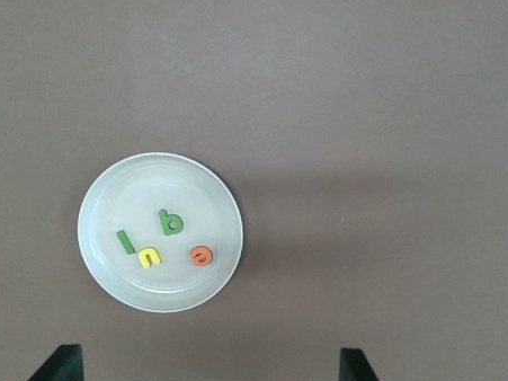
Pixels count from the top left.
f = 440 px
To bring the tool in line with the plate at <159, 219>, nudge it left.
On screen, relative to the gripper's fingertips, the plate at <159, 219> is higher.
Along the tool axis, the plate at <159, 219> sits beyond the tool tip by 377 mm.
